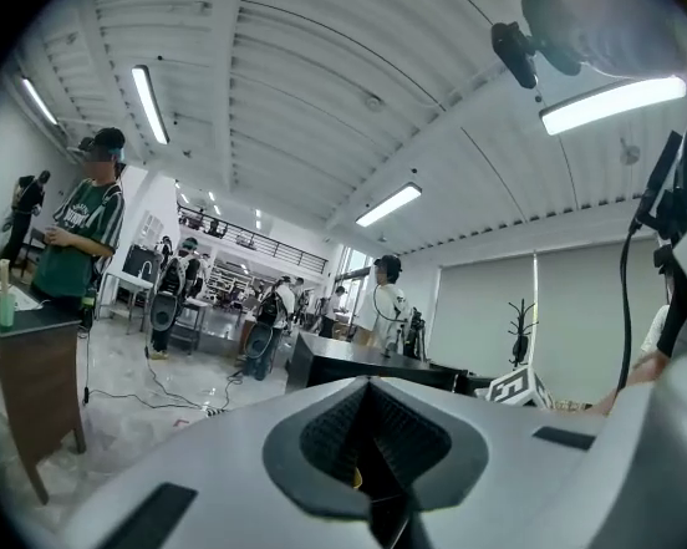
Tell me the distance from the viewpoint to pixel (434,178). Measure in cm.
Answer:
184.6 cm or so.
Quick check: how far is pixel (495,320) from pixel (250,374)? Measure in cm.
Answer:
roughly 350.7 cm
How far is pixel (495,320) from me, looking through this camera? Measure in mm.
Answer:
Looks like 2089 mm.
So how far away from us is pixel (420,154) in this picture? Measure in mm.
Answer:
1544 mm.
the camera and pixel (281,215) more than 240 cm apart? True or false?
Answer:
True
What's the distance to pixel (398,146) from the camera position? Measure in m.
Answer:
Somewhere near 1.627 m.
